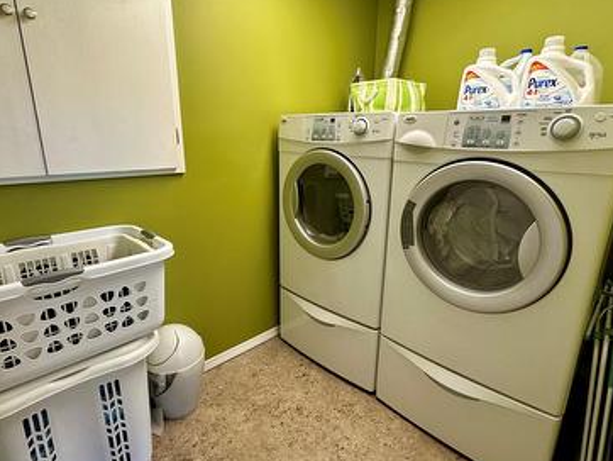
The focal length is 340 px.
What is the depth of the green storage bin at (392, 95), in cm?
156.0
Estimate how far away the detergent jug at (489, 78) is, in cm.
120.9
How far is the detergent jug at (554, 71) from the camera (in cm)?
106.0
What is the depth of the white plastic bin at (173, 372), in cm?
134.0
